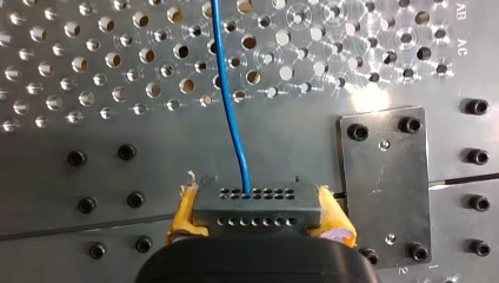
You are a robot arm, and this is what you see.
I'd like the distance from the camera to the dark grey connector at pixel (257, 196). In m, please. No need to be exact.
0.12 m
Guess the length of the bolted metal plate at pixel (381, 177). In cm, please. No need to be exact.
10 cm
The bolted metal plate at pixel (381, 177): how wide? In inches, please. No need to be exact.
2 in
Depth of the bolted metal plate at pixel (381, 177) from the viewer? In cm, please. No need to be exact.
22 cm
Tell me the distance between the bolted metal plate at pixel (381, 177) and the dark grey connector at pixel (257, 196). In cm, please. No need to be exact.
13 cm
